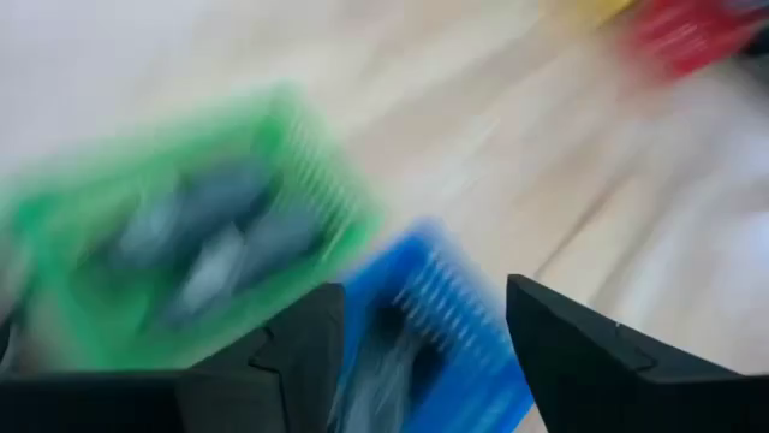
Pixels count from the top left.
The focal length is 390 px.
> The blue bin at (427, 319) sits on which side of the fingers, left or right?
right
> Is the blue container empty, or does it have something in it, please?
It has something in it.
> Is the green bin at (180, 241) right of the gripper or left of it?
left
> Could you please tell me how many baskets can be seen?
Two baskets.
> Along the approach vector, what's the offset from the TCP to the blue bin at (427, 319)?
0.093 metres
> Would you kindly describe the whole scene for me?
The view is blurry and shows a green basket and a blue basket on a pale, wood-like surface, each with dark and greyish items inside. Something red and a bit of yellow are visible at the top right. The gripper's black fingers show along the bottom edge.
